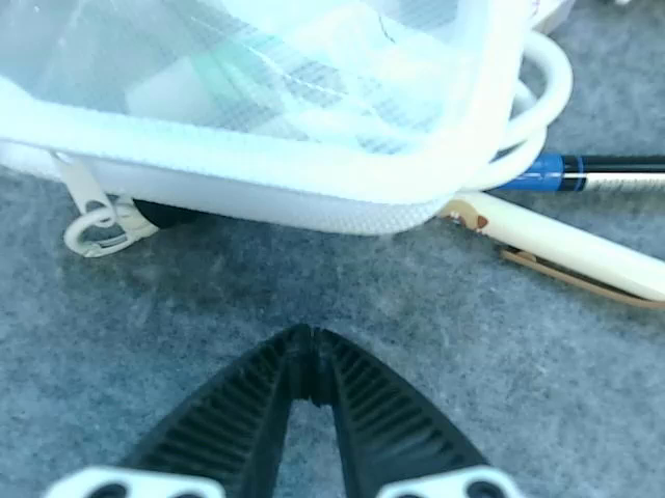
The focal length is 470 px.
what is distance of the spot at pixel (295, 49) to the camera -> I'd say 13.0 cm.
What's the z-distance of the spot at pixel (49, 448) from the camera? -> The depth is 13.6 cm.
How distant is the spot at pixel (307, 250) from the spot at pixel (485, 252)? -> About 5.2 cm.
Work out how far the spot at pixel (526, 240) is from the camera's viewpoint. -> Its depth is about 12.5 cm.
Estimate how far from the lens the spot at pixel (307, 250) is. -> The camera is 13.8 cm from the spot at pixel (307, 250).
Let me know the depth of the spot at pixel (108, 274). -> Roughly 14.2 cm.
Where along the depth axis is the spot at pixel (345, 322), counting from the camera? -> It's about 13.4 cm away.
